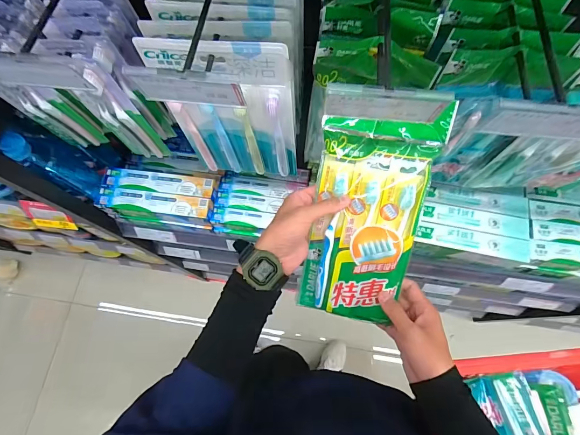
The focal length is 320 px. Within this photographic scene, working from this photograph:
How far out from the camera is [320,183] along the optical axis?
1.302 feet

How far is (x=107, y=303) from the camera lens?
4.957 feet

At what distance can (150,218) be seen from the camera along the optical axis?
0.69 metres

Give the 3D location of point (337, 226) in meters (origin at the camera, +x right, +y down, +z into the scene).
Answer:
(0.060, 0.012, 0.405)

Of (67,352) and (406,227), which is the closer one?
(406,227)

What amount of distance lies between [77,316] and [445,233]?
1540 millimetres

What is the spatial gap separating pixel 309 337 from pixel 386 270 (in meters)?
1.05

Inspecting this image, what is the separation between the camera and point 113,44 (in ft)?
1.27

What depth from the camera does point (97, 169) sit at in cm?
67.6

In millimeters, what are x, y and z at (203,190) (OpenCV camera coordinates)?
(-174, -55, 655)

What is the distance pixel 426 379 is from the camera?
1.138 ft

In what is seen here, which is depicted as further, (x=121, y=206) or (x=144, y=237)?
(x=144, y=237)

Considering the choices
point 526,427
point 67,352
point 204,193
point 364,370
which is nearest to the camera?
point 526,427

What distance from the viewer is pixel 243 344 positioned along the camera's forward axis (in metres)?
0.37

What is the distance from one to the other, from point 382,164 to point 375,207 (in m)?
0.05

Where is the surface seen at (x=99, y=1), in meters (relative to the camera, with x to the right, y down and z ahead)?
(-0.219, -0.248, 0.372)

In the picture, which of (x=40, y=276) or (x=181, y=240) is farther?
(x=40, y=276)

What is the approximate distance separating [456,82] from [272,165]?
27.4cm

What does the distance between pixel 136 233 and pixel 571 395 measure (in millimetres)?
857

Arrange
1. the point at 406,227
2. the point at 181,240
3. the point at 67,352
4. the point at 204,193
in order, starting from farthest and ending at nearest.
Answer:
1. the point at 67,352
2. the point at 181,240
3. the point at 204,193
4. the point at 406,227

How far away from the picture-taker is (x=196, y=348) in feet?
1.22

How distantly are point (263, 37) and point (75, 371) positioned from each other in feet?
5.32

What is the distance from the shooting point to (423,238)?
2.034 ft
